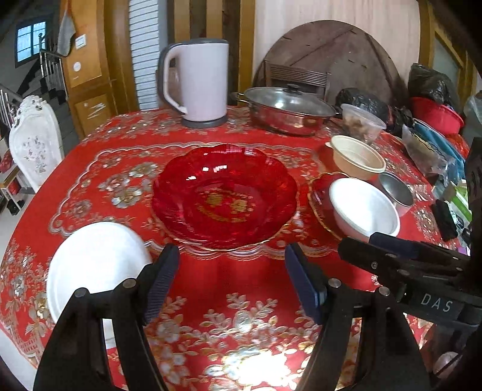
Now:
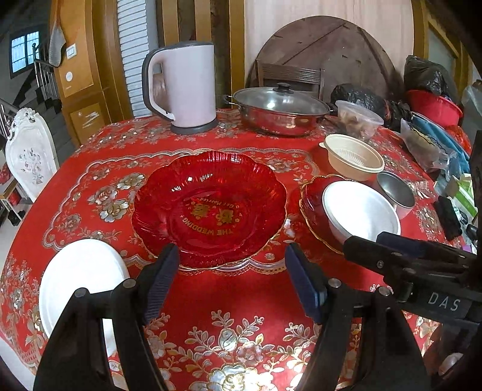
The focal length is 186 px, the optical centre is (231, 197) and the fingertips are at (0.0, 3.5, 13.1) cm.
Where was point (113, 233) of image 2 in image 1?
[126, 218]
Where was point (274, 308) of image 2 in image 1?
[286, 291]
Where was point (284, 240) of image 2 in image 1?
[294, 229]
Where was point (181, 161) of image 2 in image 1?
[197, 152]
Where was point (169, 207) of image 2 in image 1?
[185, 195]
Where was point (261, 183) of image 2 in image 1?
[273, 176]
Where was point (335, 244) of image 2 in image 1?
[341, 236]
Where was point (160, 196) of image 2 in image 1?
[176, 184]
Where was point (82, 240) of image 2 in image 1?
[96, 224]
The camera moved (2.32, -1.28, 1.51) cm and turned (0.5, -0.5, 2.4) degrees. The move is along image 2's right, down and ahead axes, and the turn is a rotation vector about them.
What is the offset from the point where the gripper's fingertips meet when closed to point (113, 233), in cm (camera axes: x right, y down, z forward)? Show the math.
Match in image 1: (126, 218)
Lens distortion: too large to triangulate
Depth ≈ 24.5 cm
Right of the camera ≈ -18.5 cm
Down from the camera ≈ 5.6 cm
Offset = (right, down, depth) − fingertips = (-18.5, 5.6, 24.5) − (0.0, 3.5, 13.1) = (-18.5, 2.1, 11.4) cm
Is that point where the fingertips would close? no
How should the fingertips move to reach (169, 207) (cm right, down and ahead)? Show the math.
Match in image 1: (185, 195)
Lens distortion: small
Without the rotation = (185, 195) rotated by (-0.5, 0.5, -2.4) degrees = (187, 199)
Parallax in x = 187 − 169 = 18 px
Pixels from centre = 187 − 231 = -44 px
Depth = (focal length × move right − pixels from centre × move ahead) ÷ parallax = (186 × 2.32 − (-44) × 1.51) ÷ 18 = (431.52 − (-66.44)) ÷ 18 = 497.96 ÷ 18 = 27.7 cm
Right of the camera ≈ -9.6 cm
Down from the camera ≈ 1.5 cm
Offset = (right, down, depth) − fingertips = (-9.6, 1.5, 27.7) − (0.0, 3.5, 13.1) = (-9.6, -2.0, 14.6) cm
Is that point where the fingertips would close? no
